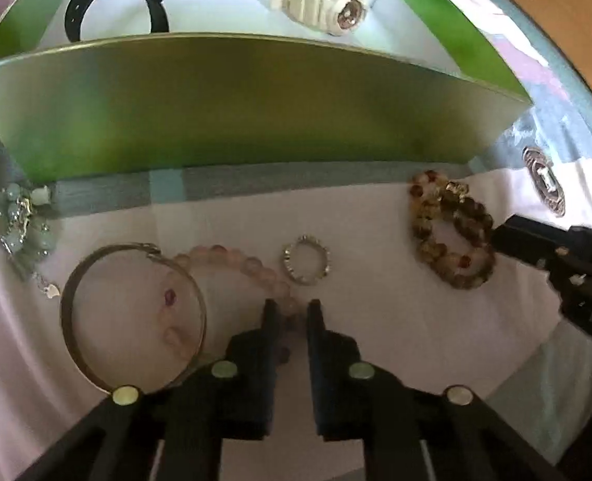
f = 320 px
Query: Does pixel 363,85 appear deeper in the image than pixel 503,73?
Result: No
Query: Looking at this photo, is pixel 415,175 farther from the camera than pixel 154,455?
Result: Yes
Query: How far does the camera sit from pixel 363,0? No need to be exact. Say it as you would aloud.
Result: One hundred ninety-one millimetres
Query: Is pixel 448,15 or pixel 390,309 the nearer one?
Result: Pixel 390,309
